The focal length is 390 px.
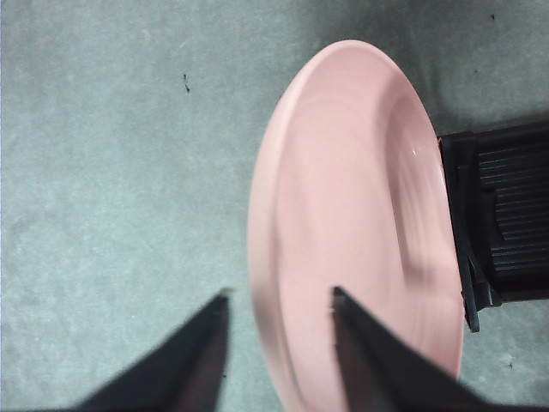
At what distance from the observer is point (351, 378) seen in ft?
0.32

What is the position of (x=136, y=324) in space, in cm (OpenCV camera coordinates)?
(-13.0, 10.6, 35.4)

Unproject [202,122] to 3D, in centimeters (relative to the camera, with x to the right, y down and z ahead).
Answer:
(-6.6, -7.1, 32.8)

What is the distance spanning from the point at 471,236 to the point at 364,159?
0.10 meters

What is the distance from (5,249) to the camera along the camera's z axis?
15.46 inches

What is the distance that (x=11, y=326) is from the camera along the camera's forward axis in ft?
1.30

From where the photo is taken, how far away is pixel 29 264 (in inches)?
15.15

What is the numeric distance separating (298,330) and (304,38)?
0.766 feet

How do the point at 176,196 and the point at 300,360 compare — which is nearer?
the point at 300,360

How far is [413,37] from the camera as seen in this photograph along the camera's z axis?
0.28 meters

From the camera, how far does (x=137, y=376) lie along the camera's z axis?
77 mm

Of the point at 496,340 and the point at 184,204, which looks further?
the point at 184,204

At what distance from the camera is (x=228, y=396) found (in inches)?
13.07

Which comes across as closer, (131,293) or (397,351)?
(397,351)

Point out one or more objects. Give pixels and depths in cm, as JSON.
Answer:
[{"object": "pink plate", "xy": [343, 197], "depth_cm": 19.8}]

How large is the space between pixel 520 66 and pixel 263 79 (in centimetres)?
18.1

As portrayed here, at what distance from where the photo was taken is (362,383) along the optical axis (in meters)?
0.09

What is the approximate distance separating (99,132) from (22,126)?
0.09 metres
